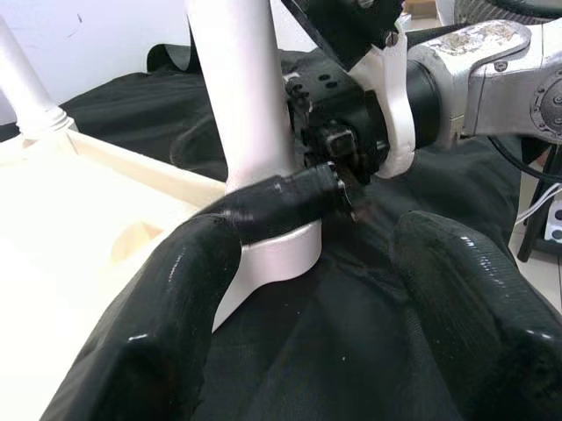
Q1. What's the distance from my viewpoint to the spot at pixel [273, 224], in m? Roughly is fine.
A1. 0.16 m

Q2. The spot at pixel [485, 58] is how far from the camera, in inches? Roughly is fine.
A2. 7 in

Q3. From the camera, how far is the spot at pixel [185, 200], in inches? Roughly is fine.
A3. 11 in

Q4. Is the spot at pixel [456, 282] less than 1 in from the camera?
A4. no

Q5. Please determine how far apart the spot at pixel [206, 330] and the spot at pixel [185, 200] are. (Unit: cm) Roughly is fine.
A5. 21 cm

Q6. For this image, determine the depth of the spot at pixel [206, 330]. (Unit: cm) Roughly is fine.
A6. 7 cm

